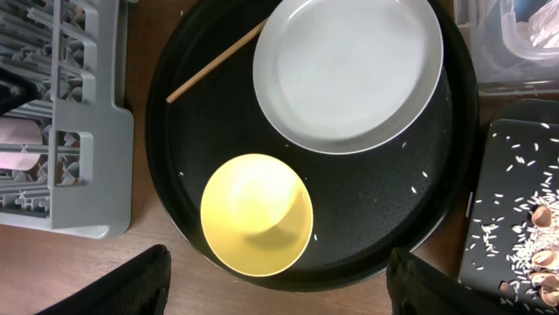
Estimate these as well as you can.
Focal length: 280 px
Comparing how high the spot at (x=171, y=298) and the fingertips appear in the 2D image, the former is lower.
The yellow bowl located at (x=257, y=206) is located 8.9 in from the end effector's fingertips.
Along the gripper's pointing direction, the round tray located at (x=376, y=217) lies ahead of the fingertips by 6.5 in.
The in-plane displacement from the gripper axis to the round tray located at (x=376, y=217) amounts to 3.9 in right and 4.1 in down.
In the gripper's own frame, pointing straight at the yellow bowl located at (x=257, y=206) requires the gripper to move down.
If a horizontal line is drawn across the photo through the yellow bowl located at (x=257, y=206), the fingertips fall below it.
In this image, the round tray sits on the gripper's right.
